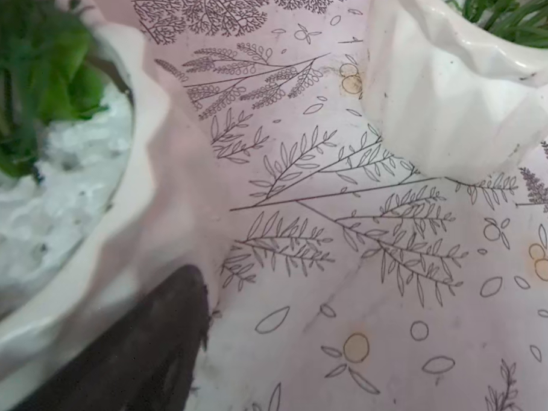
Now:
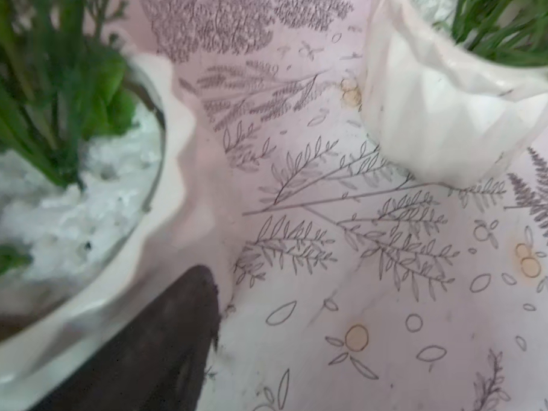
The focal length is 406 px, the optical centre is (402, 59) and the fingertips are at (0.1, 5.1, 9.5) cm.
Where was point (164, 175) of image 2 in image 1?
[131, 165]
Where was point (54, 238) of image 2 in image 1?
[2, 239]
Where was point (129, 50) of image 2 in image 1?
[94, 19]
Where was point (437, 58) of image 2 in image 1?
[450, 36]
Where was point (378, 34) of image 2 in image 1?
[383, 12]
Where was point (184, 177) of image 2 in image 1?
[155, 168]
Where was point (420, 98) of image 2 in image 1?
[430, 82]
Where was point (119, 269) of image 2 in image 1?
[72, 277]
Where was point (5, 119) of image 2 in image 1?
out of view
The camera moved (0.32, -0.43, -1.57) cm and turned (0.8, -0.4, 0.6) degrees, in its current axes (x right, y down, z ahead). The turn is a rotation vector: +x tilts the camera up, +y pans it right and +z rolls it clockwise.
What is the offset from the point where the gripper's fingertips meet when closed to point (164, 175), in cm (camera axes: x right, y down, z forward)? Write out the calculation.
Same point in image 1: (131, 165)
Lens distortion: small
Without the rotation = (131, 165) rotated by (-0.8, 0.4, -0.6) degrees = (135, 173)
Disparity in x = 135 − 164 = -29 px
Pixels from centre = 135 − 402 = -267 px
Depth = (focal length × move right − pixels from centre × move ahead) / disparity = (406 × 0.32 − (-267) × (-1.57)) / (-29) = (129.92 − 419.19) / (-29) = -289.27 / (-29) = 10.0 cm
Right of the camera ≈ -5.8 cm
Down from the camera ≈ 2.7 cm
From the fingertips = (right, down, depth) − fingertips = (-5.8, 2.7, 10.0) − (0.1, 5.1, 9.5) = (-5.9, -2.4, 0.5) cm
Between the fingers? no
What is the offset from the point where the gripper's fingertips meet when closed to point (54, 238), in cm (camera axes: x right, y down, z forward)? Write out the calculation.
Same point in image 1: (2, 239)
Lens distortion: small
Without the rotation = (2, 239) rotated by (-0.8, 0.4, -0.6) degrees = (7, 249)
Disparity in x = 7 − 54 = -47 px
Pixels from centre = 7 − 402 = -395 px
Depth = (focal length × move right − pixels from centre × move ahead) / disparity = (406 × 0.32 − (-395) × (-1.57)) / (-47) = (129.92 − 620.15) / (-47) = -490.23 / (-47) = 10.4 cm
Right of the camera ≈ -8.9 cm
Down from the camera ≈ 4.3 cm
From the fingertips = (right, down, depth) − fingertips = (-8.9, 4.3, 10.4) − (0.1, 5.1, 9.5) = (-9.0, -0.8, 0.9) cm
Between the fingers? no
